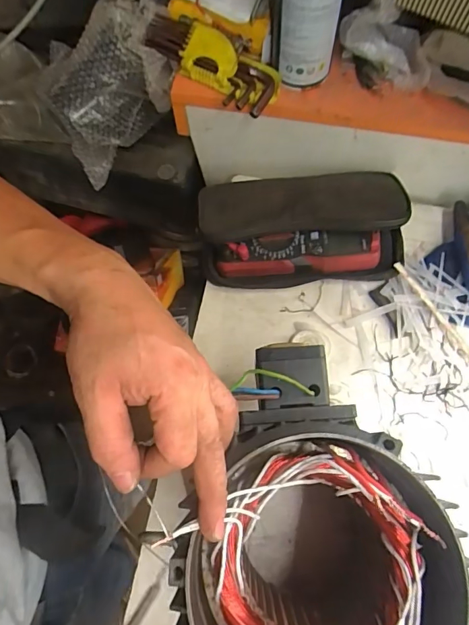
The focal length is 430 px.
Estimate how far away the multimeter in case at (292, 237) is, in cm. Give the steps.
Edge pixels: (198, 228), (411, 210)
True size ≈ 25.0 cm
Size in the image = sqrt((411 - 198)^2 + (228 - 210)^2) = 214 px
Depth = focal length * true size / size in the image = 430 * 25.0 / 214 = 50.2 cm
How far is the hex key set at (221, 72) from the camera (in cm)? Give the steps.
Edge pixels: (152, 19), (271, 101)
True size ≈ 16.0 cm
Size in the image = sqrt((271 - 152)^2 + (101 - 19)^2) = 145 px
Depth = focal length * true size / size in the image = 430 * 16.0 / 145 = 47.4 cm
